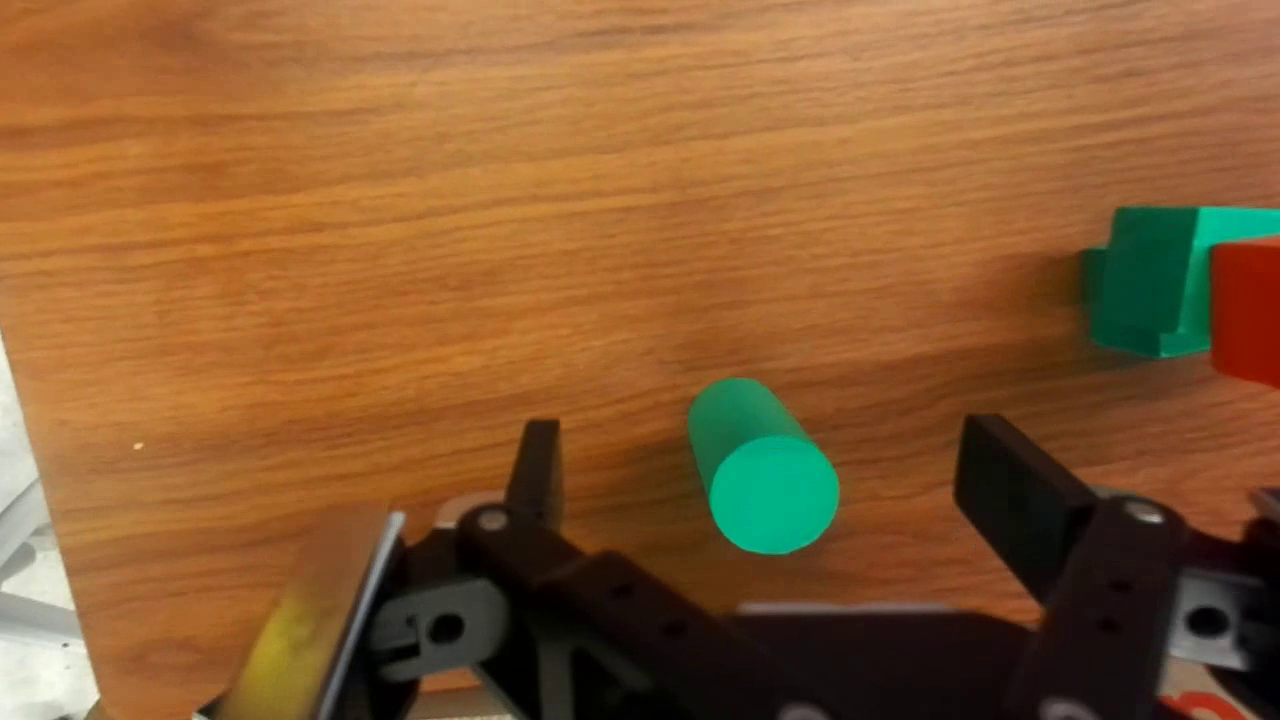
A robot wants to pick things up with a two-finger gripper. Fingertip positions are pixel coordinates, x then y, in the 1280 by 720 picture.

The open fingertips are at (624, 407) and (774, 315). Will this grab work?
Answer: No

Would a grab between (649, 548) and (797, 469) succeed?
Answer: No

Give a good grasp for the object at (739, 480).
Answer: [[666, 495], [840, 411]]

